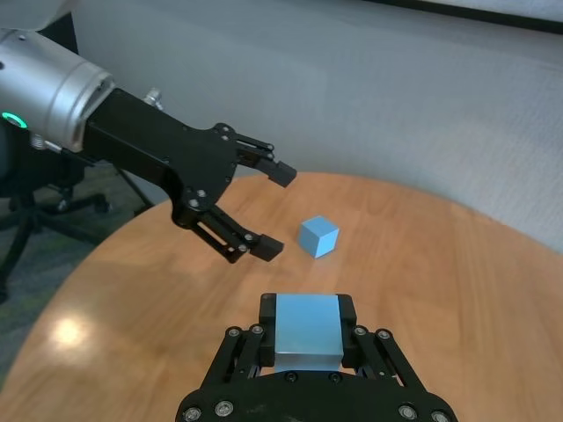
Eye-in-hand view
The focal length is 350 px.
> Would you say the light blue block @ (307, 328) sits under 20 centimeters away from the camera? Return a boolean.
true
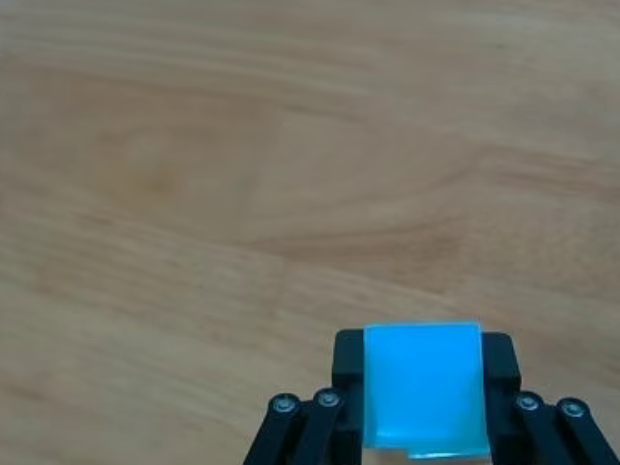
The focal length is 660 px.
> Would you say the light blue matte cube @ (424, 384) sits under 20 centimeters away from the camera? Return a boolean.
true
